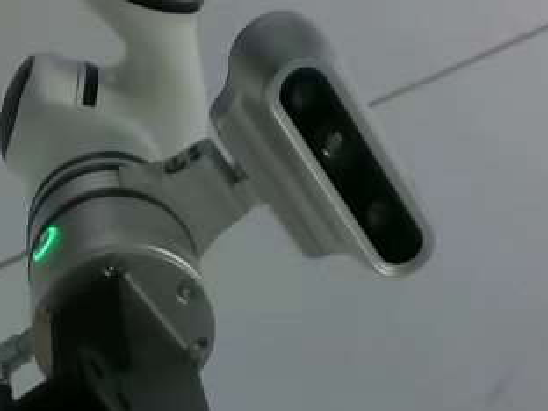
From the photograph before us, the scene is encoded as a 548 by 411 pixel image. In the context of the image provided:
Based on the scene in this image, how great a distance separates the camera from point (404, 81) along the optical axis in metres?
0.85

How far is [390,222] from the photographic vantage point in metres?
0.38

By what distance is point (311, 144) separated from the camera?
362mm

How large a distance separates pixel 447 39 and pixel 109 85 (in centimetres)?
42.3

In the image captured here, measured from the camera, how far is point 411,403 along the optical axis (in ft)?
2.89

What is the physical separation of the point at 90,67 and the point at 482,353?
0.50 m

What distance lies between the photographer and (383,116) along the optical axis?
0.85 meters

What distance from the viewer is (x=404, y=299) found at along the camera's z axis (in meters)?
0.87

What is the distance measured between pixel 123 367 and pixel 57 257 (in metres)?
0.08

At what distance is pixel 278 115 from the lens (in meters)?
0.36

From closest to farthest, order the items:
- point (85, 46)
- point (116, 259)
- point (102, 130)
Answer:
1. point (116, 259)
2. point (102, 130)
3. point (85, 46)

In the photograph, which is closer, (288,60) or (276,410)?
(288,60)

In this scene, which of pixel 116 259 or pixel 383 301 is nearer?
pixel 116 259

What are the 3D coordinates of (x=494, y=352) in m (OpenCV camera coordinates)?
(0.181, 0.122, 0.887)

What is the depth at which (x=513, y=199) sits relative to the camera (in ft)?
2.87

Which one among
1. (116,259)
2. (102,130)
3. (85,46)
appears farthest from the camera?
(85,46)

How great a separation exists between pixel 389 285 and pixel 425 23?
8.12 inches

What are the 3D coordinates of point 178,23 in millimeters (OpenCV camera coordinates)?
(-42, -79, 467)

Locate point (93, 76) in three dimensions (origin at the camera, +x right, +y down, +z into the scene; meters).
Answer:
(-0.083, -0.060, 0.494)

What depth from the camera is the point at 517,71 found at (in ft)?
2.83

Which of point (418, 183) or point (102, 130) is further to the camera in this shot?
point (418, 183)

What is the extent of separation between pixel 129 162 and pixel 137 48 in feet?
0.27

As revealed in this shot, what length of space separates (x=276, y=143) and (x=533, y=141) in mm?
548
